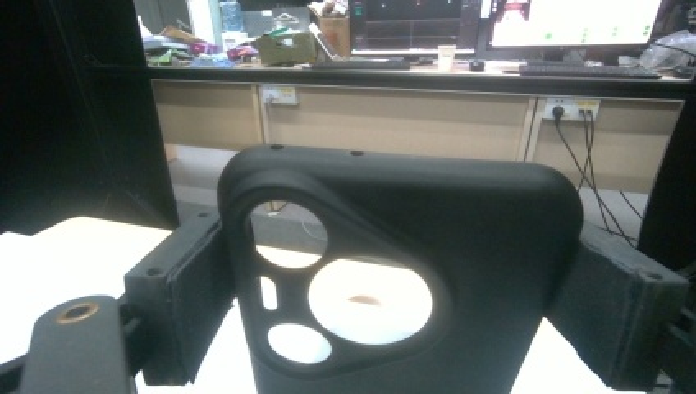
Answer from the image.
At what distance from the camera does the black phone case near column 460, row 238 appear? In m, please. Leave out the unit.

0.08

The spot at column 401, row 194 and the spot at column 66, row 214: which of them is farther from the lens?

spot at column 66, row 214

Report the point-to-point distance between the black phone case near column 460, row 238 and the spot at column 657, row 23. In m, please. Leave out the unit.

1.95

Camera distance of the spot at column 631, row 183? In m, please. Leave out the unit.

1.38

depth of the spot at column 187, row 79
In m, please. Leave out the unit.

1.23

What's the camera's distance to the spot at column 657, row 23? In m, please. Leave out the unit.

1.43

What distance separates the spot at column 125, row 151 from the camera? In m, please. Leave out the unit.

1.37

